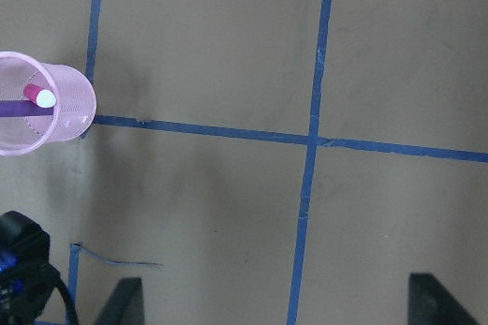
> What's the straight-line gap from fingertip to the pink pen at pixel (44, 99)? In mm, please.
About 269 millimetres.
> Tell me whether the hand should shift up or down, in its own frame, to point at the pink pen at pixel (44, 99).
Up.
